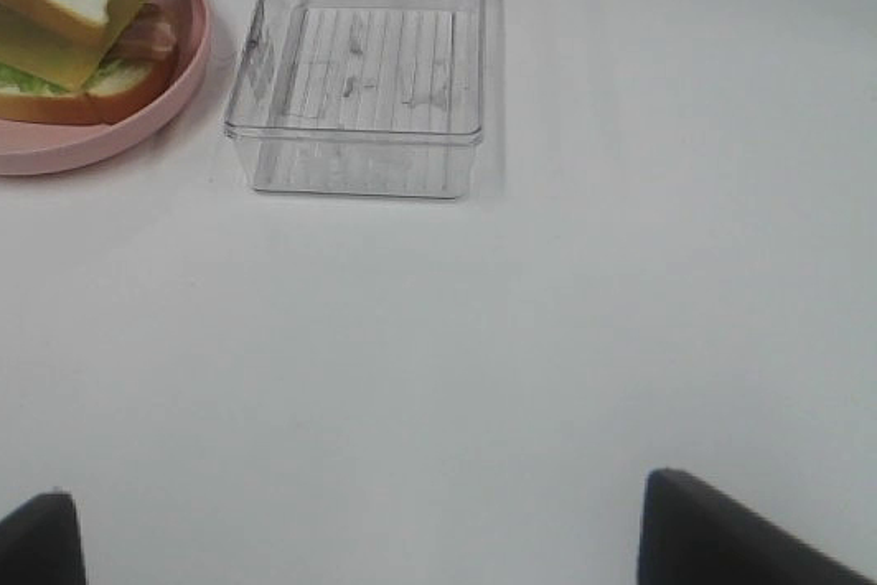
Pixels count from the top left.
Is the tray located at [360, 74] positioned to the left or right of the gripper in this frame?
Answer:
right
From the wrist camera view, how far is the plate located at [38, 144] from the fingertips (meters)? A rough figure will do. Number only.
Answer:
0.42
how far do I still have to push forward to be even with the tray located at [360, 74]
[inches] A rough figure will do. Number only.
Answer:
17
